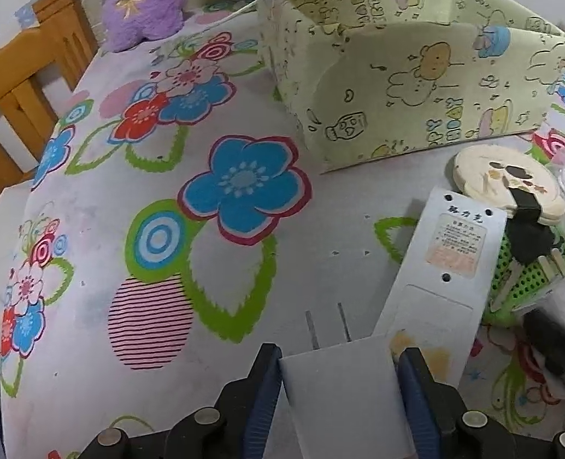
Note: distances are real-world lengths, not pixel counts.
Tell me the distance between the spot at (x=554, y=31) and the spot at (x=128, y=346). Round it.
35 centimetres
How far back from the lens is the spot at (x=128, y=346)? Round it.
17 centimetres
Calculate the distance from the spot at (x=492, y=33) to the spot at (x=393, y=64). Round it.
6 centimetres
Determine the distance from the spot at (x=150, y=162) to the spot at (x=476, y=222). Round it.
23 centimetres
